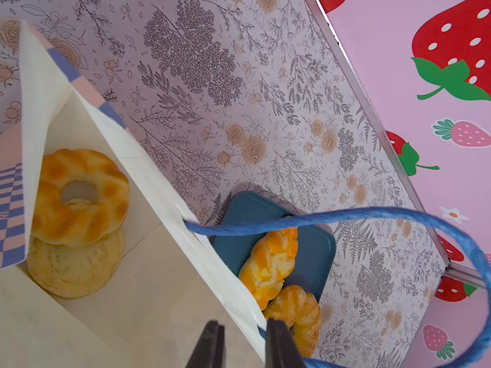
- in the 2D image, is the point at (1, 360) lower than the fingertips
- Yep.
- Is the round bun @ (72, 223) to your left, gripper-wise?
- Yep.
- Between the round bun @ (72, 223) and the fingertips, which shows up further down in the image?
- The fingertips.
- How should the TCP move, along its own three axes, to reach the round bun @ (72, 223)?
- Left by 17.0 cm; down by 9.9 cm; forward by 17.5 cm.
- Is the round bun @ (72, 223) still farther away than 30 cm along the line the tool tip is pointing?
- Nope.
